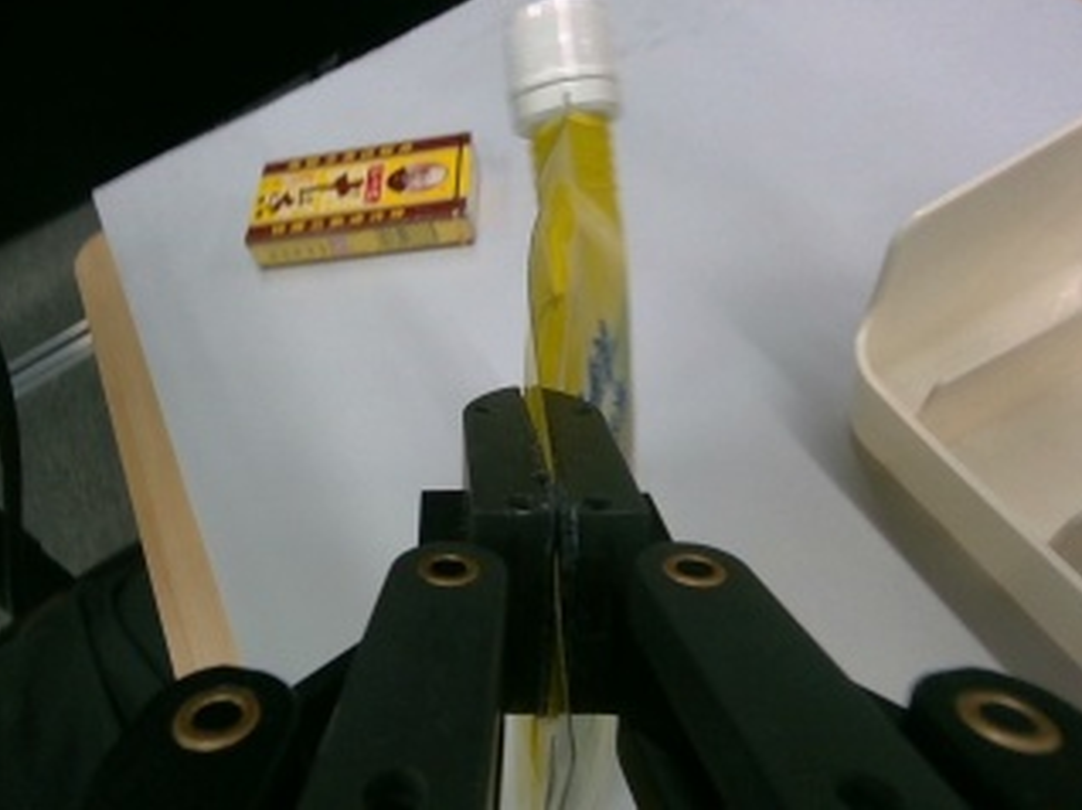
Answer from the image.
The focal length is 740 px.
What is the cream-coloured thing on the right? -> An open plastic container
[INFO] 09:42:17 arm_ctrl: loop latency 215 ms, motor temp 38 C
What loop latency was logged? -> 215 ms
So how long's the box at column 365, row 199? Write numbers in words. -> twelve centimetres
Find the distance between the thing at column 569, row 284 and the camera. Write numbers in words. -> twelve centimetres
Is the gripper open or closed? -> Closed on an object
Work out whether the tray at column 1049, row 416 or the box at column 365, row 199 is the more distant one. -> the box
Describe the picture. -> A black gripper holds a yellow item with a white cap above a pale table, with a small yellow and dark red box on the left and a cream container on the right.
